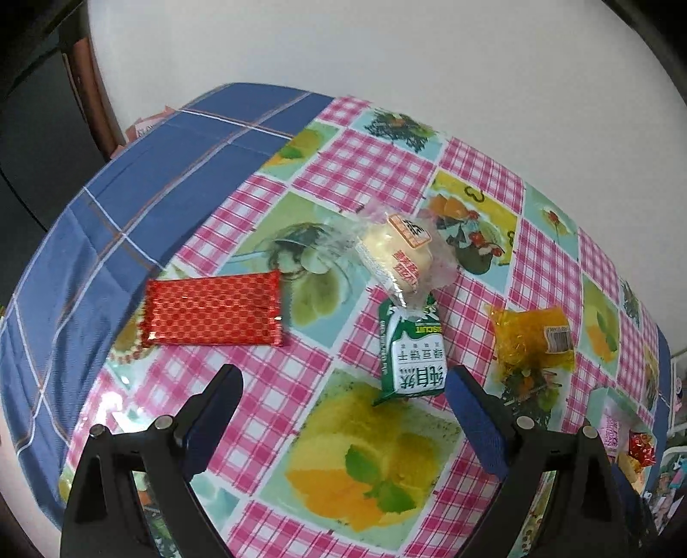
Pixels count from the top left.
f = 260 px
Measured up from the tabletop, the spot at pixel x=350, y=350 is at 0.0cm.
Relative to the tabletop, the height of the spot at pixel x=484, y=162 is 2.2cm.
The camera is 18.8cm above the tabletop.
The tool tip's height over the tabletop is 5.6cm.
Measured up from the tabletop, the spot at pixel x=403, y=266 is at 4.8cm.
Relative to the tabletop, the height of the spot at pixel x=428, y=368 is 2.5cm.
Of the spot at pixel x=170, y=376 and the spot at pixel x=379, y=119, the spot at pixel x=379, y=119 is higher.
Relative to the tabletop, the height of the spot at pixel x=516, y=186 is 2.0cm.
